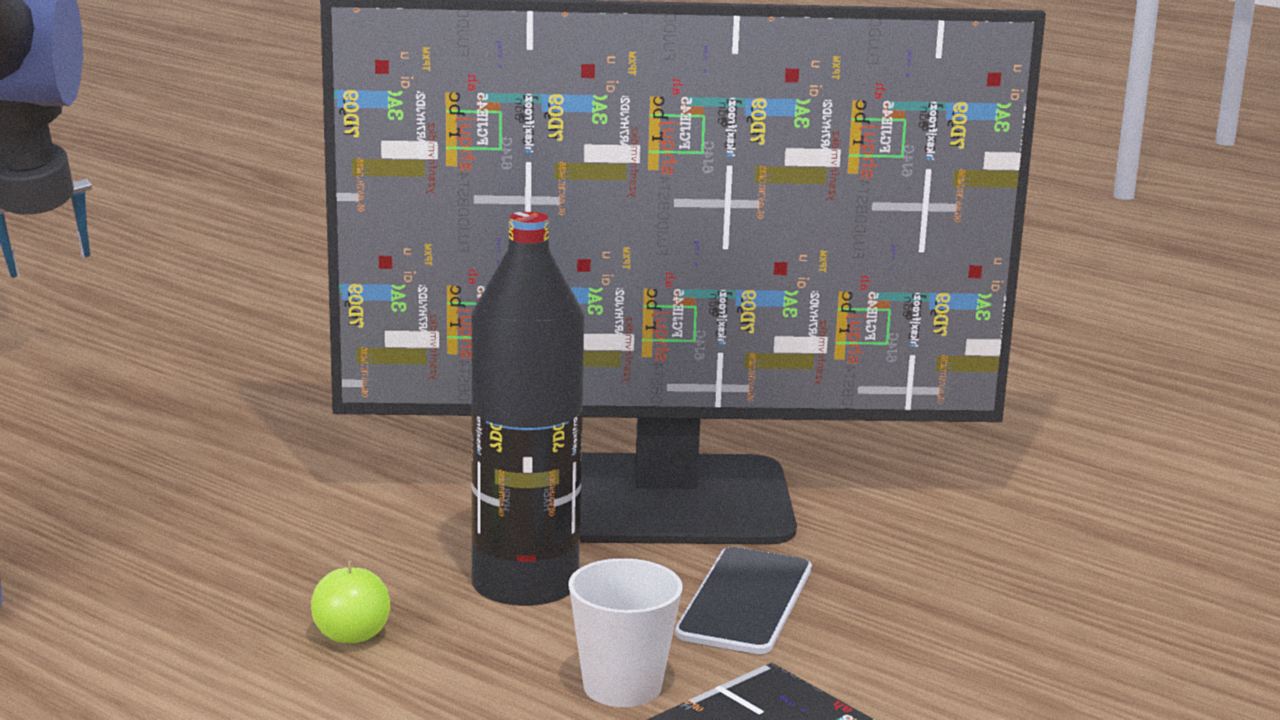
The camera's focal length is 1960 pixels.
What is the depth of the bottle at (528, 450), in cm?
158.2
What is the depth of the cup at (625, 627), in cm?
145.3
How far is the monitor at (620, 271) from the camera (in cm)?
167.3
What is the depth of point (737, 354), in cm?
170.1
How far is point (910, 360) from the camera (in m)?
1.709
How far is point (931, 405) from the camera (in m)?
1.726
